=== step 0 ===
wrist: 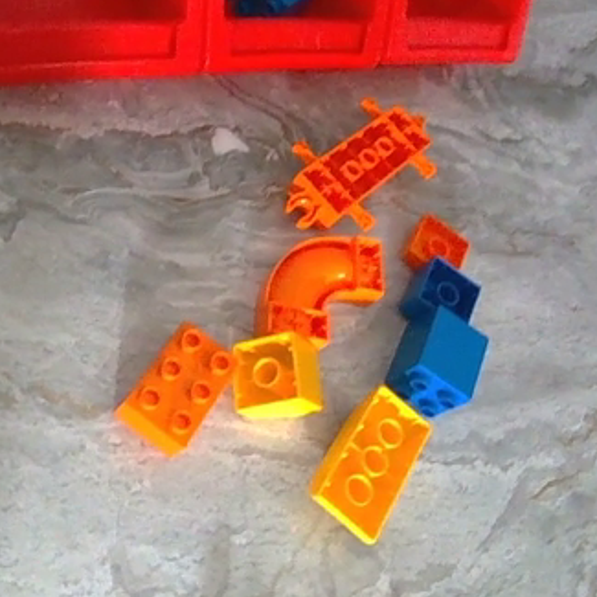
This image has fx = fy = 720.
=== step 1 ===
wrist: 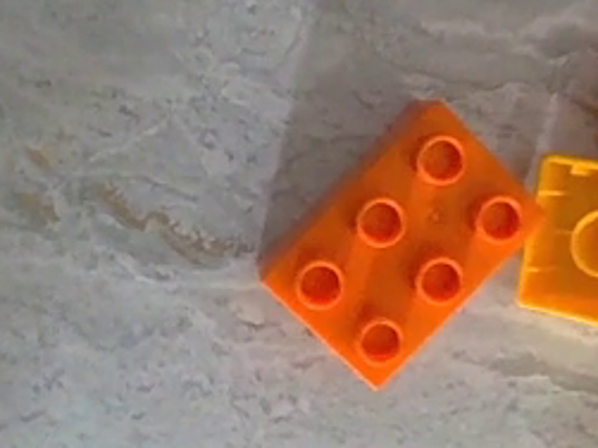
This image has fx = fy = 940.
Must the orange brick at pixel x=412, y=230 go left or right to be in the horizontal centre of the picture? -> left
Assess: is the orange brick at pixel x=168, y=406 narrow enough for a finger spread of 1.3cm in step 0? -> No
